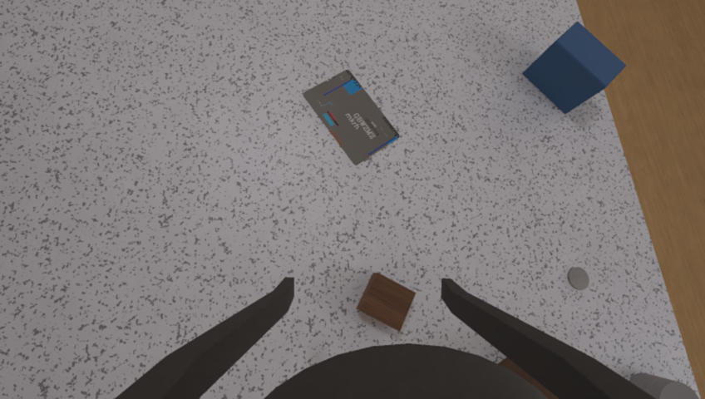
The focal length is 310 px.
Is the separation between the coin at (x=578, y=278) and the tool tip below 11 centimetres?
nope
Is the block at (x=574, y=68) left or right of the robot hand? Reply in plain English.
From the hand's current position, the block at (x=574, y=68) is to the right.
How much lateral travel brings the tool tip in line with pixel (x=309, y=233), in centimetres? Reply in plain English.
The TCP must translate sideways to align with pixel (x=309, y=233), by 4.3 centimetres to the left.
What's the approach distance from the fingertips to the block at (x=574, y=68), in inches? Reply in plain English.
Along where the gripper points, the separation between its tips and the block at (x=574, y=68) is 5.9 inches.
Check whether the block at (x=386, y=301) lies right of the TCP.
yep
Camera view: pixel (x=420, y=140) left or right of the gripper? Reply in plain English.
Horizontally, pixel (x=420, y=140) is offset from the gripper to the right.
